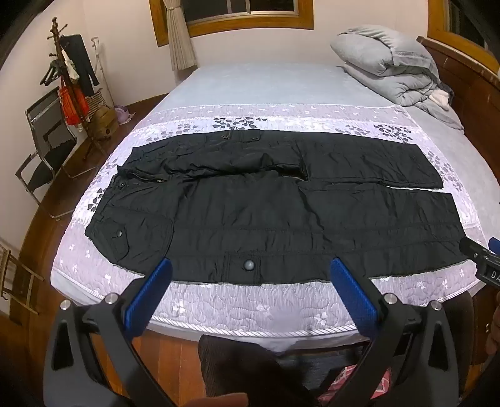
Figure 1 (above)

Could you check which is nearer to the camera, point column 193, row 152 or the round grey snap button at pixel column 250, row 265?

The closer one is the round grey snap button at pixel column 250, row 265.

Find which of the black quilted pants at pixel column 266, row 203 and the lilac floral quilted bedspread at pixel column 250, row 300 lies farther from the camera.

Looks like the black quilted pants.

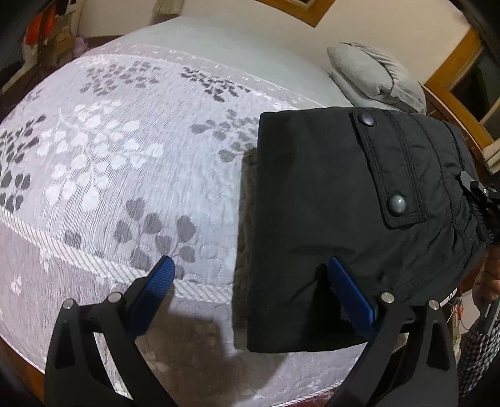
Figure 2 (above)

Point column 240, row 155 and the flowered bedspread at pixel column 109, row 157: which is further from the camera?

Point column 240, row 155 lies farther out.

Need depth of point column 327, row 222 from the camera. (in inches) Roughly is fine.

Around 5 inches.

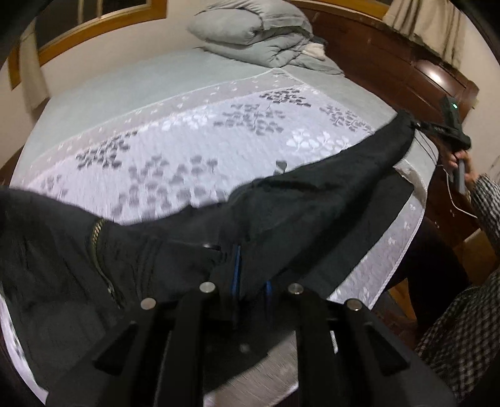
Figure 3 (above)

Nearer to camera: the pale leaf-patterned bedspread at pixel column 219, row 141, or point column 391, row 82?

The closer one is the pale leaf-patterned bedspread at pixel column 219, row 141.

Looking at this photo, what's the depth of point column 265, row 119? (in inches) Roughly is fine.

Estimated at 18 inches.

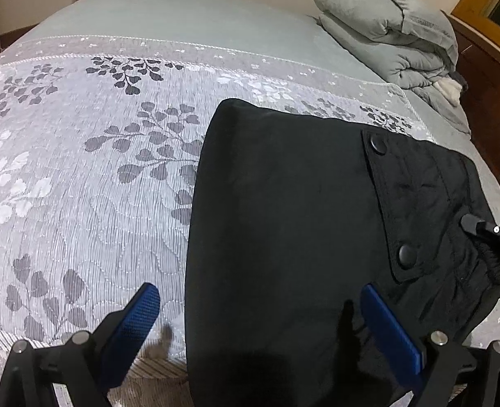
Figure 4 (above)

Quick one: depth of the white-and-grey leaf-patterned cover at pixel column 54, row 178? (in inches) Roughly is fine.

It's about 8 inches away.

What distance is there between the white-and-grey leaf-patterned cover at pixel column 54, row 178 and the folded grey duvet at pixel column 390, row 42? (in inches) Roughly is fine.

Around 45 inches.

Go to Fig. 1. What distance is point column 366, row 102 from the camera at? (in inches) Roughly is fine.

I'd say 28 inches.

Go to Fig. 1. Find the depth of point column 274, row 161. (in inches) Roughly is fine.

Point column 274, row 161 sits about 15 inches away.

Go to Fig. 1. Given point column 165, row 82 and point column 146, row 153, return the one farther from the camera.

Point column 165, row 82, it's more distant.

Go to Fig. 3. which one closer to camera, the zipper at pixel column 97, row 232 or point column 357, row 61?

The zipper at pixel column 97, row 232, it seems.

